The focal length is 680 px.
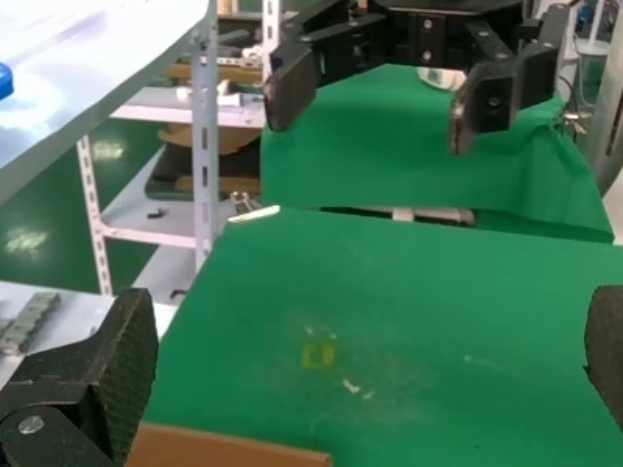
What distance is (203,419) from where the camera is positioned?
1.964 feet

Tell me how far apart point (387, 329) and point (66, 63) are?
1.310ft

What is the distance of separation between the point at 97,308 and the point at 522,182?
88.2 centimetres

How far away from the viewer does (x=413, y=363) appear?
67.1cm

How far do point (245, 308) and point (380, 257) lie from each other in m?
0.19

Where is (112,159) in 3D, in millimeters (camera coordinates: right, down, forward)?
(-778, -288, 2686)

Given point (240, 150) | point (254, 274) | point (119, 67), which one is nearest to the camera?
point (119, 67)

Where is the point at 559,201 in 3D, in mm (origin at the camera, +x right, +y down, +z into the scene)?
(496, -63, 1347)

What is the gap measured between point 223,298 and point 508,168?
819 millimetres

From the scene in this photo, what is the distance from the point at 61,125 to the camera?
0.45 metres

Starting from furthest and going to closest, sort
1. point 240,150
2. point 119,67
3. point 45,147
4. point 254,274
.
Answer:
point 240,150
point 254,274
point 119,67
point 45,147

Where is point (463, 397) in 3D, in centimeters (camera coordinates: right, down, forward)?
(14.3, 15.5, 63.1)

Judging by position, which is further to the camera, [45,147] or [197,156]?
[197,156]

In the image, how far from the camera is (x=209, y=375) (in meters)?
0.64

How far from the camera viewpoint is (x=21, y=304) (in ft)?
2.95

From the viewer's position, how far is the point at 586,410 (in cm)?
62.3

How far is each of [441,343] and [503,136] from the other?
75.2 cm

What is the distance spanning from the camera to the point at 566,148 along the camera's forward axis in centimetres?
131.1

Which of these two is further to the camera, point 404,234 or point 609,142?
point 609,142

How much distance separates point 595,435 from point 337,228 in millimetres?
407

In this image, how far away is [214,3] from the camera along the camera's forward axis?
710 mm

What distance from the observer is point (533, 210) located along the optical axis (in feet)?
4.52
